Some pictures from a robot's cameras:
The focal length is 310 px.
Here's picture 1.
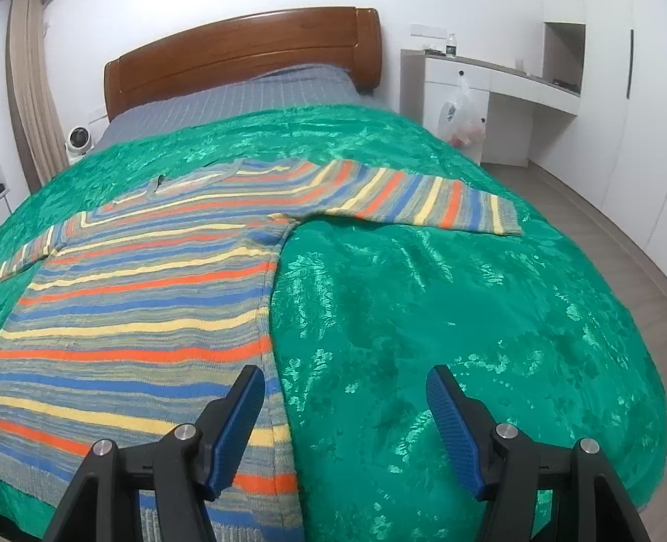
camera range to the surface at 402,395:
0.161 meters
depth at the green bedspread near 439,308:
0.212 meters
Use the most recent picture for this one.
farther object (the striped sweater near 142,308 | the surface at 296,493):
The striped sweater near 142,308
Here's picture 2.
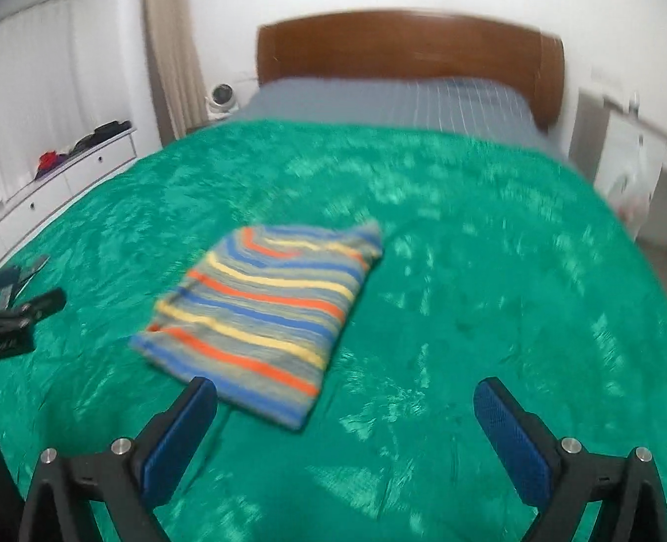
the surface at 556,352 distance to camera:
0.238 meters
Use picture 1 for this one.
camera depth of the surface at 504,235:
0.274 meters
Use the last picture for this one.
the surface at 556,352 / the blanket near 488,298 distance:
0.097 meters
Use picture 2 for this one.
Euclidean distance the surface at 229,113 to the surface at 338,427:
2.194 meters
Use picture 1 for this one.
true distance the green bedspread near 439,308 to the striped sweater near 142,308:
0.234 meters
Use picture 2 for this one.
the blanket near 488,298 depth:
0.299 meters
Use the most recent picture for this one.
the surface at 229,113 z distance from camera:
1.863 meters
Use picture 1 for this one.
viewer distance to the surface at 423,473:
0.122 meters
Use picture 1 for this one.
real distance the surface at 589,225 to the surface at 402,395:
1.972 meters
